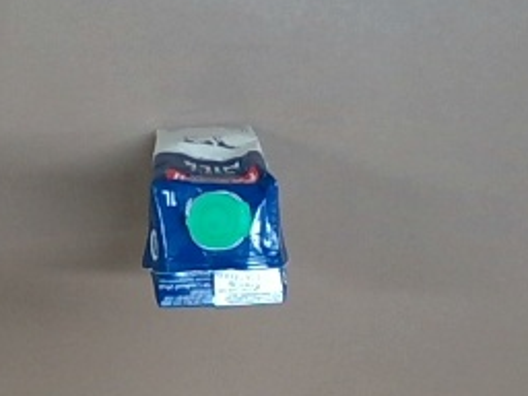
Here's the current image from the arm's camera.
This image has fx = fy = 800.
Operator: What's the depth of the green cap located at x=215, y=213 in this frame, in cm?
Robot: Approximately 46.3 centimeters.
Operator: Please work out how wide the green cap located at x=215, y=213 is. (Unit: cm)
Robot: Approximately 3.7 centimeters.
